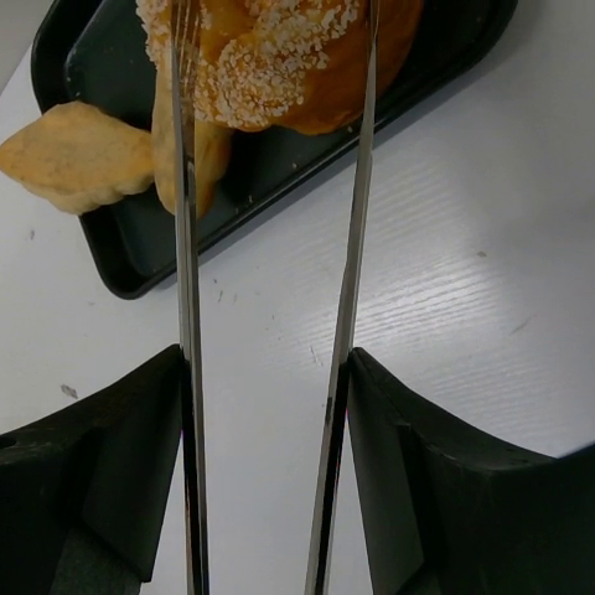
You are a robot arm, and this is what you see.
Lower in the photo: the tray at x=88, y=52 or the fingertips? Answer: The fingertips are lower in the photo.
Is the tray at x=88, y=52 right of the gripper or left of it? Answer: Left, no doubt.
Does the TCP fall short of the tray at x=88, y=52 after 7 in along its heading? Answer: Yes.
